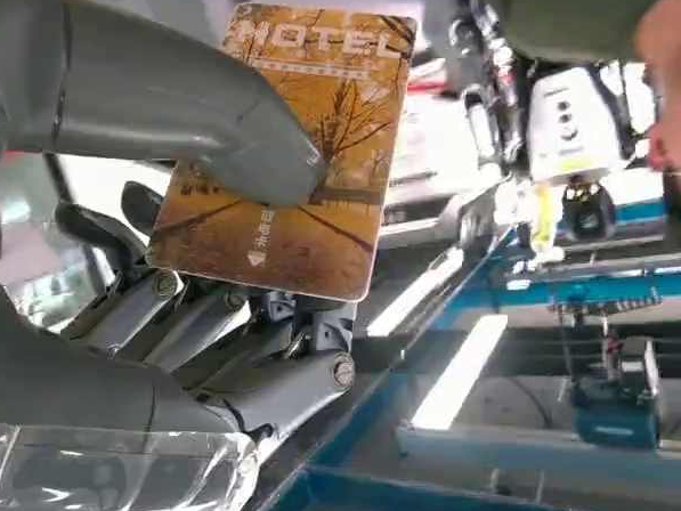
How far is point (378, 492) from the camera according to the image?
7.365 feet

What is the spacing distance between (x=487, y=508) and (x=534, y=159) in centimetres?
139.9

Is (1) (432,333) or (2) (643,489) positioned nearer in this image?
(2) (643,489)

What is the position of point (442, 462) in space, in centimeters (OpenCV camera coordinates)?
(49.8, 102.7, 245.4)

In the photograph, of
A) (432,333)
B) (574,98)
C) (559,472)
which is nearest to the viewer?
(574,98)

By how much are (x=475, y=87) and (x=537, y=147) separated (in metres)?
0.334

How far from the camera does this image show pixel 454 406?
2686 millimetres

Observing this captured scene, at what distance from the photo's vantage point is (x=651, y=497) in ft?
6.638

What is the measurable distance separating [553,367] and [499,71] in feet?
6.457

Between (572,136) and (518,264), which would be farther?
(518,264)

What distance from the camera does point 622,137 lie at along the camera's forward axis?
1653 mm

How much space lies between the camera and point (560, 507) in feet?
6.451

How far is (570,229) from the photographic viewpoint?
6.341ft

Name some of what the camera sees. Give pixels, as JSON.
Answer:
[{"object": "orange hotel card", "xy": [350, 122]}]

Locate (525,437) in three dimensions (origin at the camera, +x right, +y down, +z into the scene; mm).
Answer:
(824, 817, 2245)

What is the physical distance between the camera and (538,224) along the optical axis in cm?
185.9

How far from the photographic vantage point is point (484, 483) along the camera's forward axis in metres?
2.283

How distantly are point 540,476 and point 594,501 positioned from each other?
0.745 ft
